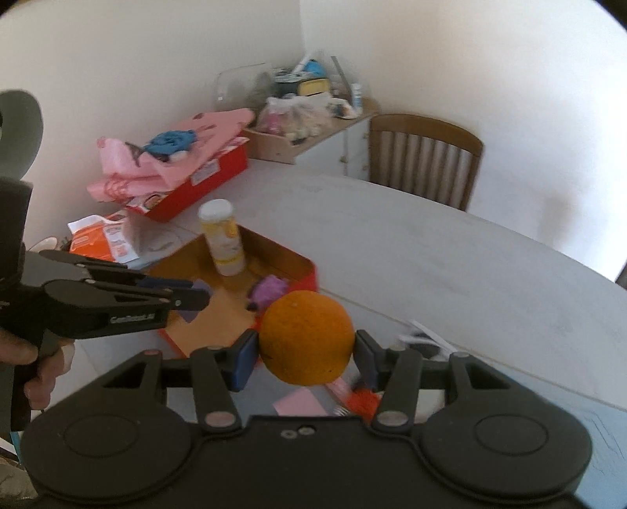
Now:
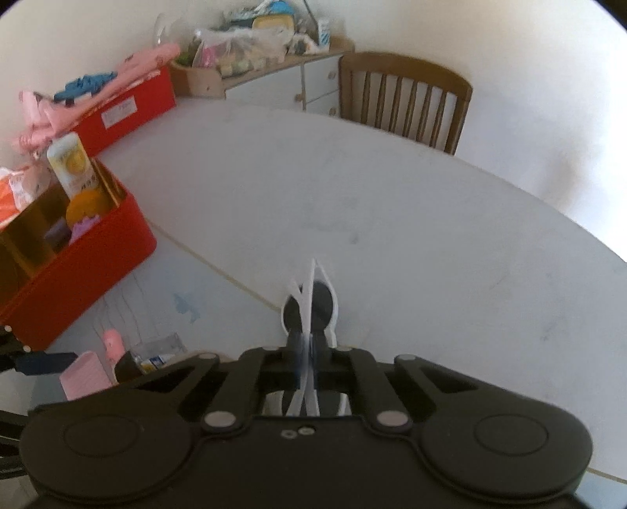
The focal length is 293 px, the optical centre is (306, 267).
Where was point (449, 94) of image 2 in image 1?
[463, 151]
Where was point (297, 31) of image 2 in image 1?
[332, 94]
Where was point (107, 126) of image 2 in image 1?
[194, 184]
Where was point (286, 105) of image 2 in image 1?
[334, 167]
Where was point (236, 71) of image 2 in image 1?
[298, 137]
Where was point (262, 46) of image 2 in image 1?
[317, 114]
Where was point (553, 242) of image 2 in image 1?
[558, 275]
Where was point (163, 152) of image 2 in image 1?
[269, 216]
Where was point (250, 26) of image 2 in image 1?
[296, 89]
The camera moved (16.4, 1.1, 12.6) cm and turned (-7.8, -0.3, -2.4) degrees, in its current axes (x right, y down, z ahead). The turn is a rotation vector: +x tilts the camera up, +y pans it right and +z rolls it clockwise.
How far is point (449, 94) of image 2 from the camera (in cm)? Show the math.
Same point in image 1: (463, 151)
Lens distortion: too large to triangulate
Estimated depth ≈ 68.8 cm
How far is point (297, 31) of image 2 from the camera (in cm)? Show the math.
Same point in image 1: (332, 94)
Lens distortion: too large to triangulate
Estimated depth ≈ 73.9 cm
